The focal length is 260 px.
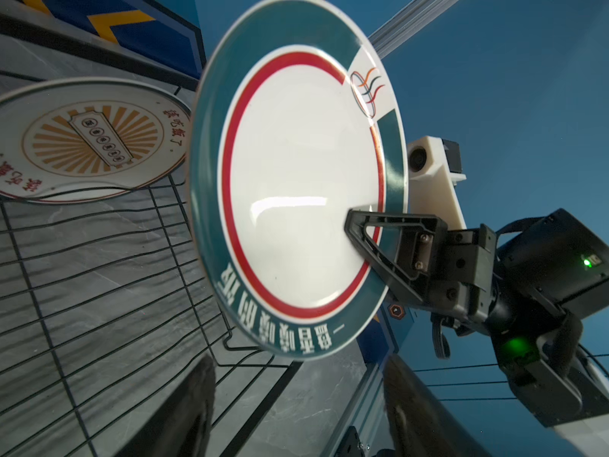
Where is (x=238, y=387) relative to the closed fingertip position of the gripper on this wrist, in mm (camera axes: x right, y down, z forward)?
(-95, 167, 281)

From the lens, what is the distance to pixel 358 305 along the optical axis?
0.591 feet

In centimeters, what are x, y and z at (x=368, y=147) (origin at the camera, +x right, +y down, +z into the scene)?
(4.9, -5.8, 19.5)

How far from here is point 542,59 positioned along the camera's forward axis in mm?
501

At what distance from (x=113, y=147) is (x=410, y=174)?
294 millimetres

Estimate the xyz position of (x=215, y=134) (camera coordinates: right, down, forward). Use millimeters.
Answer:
(-36, -35, 101)

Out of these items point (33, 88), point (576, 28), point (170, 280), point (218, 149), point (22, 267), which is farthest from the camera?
point (576, 28)

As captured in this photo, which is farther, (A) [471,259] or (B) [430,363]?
(B) [430,363]

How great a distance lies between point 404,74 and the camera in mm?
628

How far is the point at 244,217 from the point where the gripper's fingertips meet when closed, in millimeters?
66

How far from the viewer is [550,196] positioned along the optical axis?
0.515 m

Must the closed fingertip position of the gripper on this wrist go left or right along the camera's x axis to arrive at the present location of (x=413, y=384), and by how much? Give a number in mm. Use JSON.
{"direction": "right", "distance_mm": 35}

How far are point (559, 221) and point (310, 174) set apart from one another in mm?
206

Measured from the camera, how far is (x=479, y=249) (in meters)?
0.181

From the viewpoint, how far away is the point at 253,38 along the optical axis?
4.19 inches

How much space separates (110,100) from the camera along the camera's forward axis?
20.8cm

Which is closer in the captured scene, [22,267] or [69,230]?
[22,267]

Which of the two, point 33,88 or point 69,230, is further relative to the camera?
point 69,230

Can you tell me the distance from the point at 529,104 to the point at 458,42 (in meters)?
0.196

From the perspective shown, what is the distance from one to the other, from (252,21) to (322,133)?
0.072m

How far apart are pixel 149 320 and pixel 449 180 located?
13.99 inches

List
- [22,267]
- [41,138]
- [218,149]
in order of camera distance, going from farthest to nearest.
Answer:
[22,267], [41,138], [218,149]

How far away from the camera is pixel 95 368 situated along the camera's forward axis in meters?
0.256

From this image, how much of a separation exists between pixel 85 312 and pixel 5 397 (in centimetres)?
7.6

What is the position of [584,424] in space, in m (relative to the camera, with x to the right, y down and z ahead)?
(0.233, 0.152, 0.220)

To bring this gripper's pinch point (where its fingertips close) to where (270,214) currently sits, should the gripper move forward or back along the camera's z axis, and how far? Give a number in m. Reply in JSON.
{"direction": "forward", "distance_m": 0.041}

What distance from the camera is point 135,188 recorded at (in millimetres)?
321
